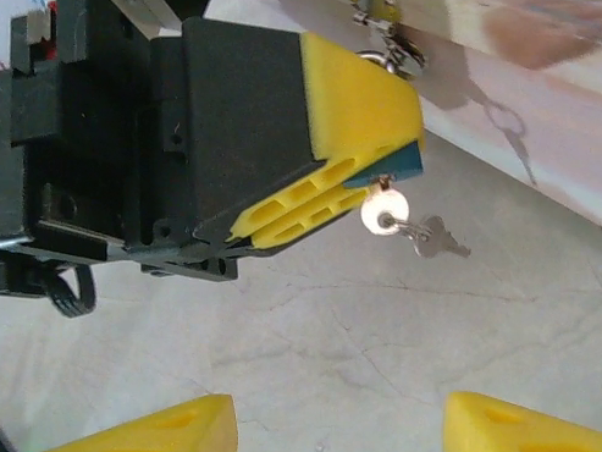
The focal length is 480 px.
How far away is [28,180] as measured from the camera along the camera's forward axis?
0.356ft

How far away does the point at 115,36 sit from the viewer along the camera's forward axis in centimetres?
12.8

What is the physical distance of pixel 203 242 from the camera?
130 mm

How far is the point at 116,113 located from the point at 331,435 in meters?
0.187

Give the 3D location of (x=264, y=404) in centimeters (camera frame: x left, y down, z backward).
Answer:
(2.1, 10.2, -27.3)

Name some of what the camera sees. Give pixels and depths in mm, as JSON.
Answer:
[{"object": "bluish metal padlock", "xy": [403, 163], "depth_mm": 137}]

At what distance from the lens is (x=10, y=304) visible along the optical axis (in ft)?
1.724

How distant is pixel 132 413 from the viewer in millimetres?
348

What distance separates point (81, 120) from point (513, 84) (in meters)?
0.108

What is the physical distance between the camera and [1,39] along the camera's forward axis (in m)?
0.615

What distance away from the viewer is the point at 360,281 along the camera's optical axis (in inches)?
9.90

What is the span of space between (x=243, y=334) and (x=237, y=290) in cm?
2.9

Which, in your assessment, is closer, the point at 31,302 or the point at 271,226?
the point at 271,226

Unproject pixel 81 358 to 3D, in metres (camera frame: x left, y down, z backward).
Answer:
(0.184, 0.111, -0.409)

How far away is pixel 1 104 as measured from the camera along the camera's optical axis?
0.373 feet

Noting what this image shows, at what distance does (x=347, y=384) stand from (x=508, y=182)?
0.126 metres

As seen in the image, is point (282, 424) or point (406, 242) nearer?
point (406, 242)

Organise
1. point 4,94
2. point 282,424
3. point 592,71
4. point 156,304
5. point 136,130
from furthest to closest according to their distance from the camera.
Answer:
point 156,304 → point 282,424 → point 136,130 → point 4,94 → point 592,71
